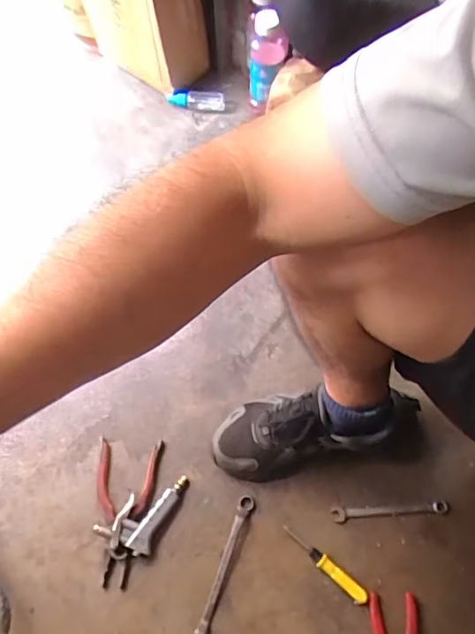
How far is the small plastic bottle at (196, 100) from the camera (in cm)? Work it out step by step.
Edge pixels: (166, 100), (225, 102)
True size across the view ≈ 12.7 cm
Apparent size = sqrt((225 - 166)^2 + (102 - 100)^2) = 59 px
Focal length ≈ 500 px
Distance = focal length * true size / apparent size = 500 * 12.7 / 59 = 107.6 cm
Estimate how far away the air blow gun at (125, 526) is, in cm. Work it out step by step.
Edge pixels: (106, 549), (189, 480)
True size across the view ≈ 14.8 cm
Apparent size = sqrt((189 - 106)^2 + (549 - 480)^2) = 108 px
Distance = focal length * true size / apparent size = 500 * 14.8 / 108 = 68.5 cm
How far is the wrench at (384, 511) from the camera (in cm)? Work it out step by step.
Edge pixels: (331, 515), (450, 508)
True size across the view ≈ 16.8 cm
Apparent size = sqrt((450 - 331)^2 + (515 - 508)^2) = 119 px
Distance = focal length * true size / apparent size = 500 * 16.8 / 119 = 70.6 cm
